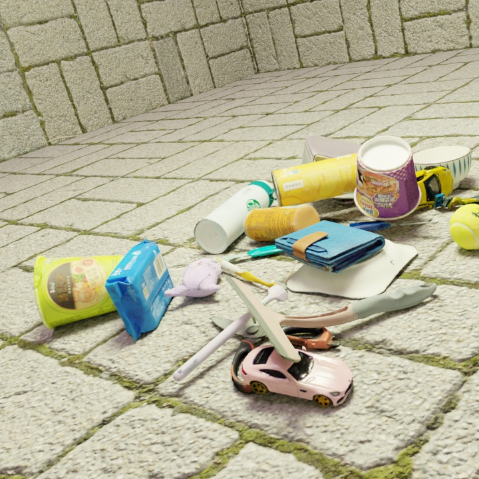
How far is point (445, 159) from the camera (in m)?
1.096
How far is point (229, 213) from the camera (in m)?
1.111
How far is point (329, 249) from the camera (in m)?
0.856
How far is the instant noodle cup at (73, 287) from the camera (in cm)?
92.3
